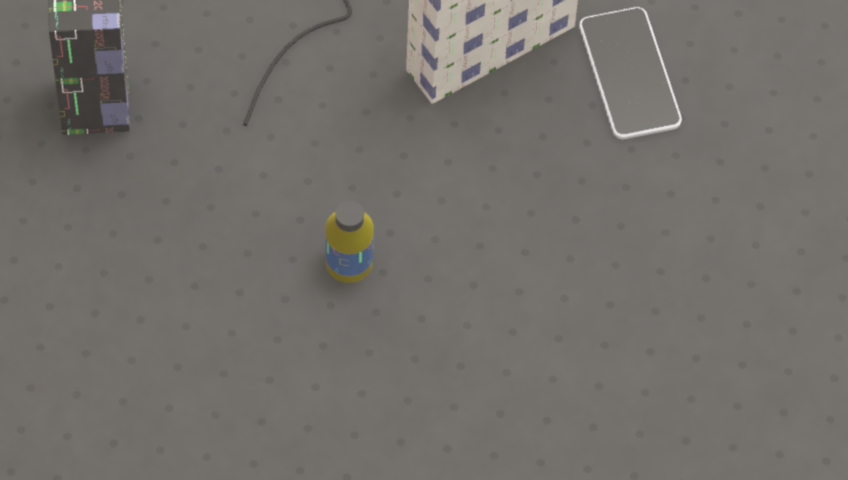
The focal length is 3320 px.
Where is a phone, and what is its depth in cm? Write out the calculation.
Position in the image: (630, 73)
Endpoints: (597, 84), (662, 62)
Span in pixels = sqrt((662 - 597)^2 + (84 - 62)^2) = 69 px
Actual span: about 7.8 cm
Depth = focal length * actual span / span in pixels = 3320 * 7.8 / 69 = 375.3 cm
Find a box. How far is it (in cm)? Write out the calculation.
Position in the image: (89, 65)
Endpoints: (54, 69), (126, 62)
Span in pixels = sqrt((126 - 54)^2 + (69 - 62)^2) = 72 px
Actual span: about 7.6 cm
Depth = focal length * actual span / span in pixels = 3320 * 7.6 / 72 = 350.4 cm
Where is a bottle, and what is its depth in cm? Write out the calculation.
Position in the image: (349, 243)
Endpoints: (325, 242), (372, 242)
Span in pixels = 372 - 325 = 47 px
Actual span: about 4.9 cm
Depth = focal length * actual span / span in pixels = 3320 * 4.9 / 47 = 346.1 cm
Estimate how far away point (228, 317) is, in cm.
349.3
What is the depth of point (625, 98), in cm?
362.9
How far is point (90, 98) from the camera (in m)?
3.536
